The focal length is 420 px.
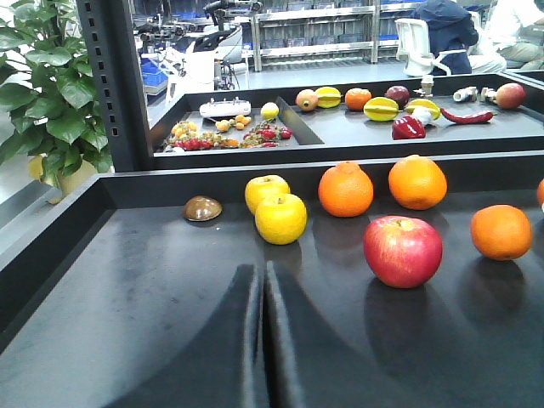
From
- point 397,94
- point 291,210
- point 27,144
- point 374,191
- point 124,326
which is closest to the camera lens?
point 124,326

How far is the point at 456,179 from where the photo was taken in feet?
2.669

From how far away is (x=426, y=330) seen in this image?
1.591 feet

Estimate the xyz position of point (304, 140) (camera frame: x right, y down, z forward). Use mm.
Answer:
(113, -128, 1153)

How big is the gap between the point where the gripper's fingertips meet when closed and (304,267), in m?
0.506

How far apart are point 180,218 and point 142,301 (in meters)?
0.241

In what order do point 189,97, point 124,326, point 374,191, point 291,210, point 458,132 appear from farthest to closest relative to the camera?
point 189,97 → point 458,132 → point 374,191 → point 291,210 → point 124,326

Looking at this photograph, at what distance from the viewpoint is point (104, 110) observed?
0.808m

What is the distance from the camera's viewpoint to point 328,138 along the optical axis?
1.174 meters

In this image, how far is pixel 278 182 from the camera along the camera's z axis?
2.466 ft

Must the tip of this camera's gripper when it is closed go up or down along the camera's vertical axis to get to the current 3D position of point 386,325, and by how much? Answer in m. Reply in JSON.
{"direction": "down", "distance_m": 0.130}

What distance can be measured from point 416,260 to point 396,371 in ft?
0.458

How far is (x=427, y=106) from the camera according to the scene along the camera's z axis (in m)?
1.236

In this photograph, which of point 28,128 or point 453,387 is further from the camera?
point 28,128

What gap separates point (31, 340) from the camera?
1.654 ft

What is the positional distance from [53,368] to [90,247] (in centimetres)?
26.4

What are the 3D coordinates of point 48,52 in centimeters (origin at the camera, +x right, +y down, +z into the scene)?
(-99.1, -62.5, 196.2)

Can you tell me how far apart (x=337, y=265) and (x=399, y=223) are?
116mm

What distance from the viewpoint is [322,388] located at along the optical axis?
6.3cm

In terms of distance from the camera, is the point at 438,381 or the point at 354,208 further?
the point at 354,208

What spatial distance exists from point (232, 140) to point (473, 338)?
0.806 m

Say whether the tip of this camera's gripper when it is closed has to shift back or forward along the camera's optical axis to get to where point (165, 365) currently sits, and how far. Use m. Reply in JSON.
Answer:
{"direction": "forward", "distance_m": 0.338}

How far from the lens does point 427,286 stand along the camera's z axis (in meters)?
0.557

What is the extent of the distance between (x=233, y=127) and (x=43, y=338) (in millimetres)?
943

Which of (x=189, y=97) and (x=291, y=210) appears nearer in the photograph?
(x=291, y=210)

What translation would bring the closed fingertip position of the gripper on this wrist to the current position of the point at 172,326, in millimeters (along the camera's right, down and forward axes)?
(-109, 138, 393)

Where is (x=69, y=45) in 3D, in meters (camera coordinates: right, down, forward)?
(-0.969, -0.712, 2.129)
